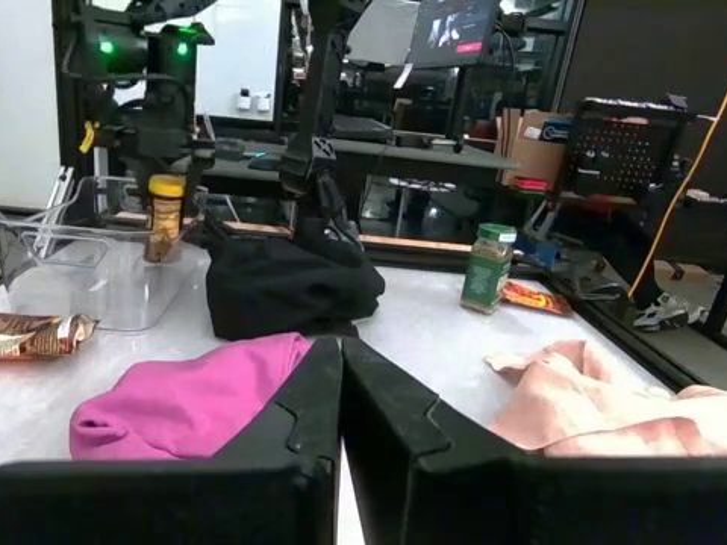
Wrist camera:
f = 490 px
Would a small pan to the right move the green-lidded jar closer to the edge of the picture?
No.

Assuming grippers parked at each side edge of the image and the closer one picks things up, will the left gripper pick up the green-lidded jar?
No.

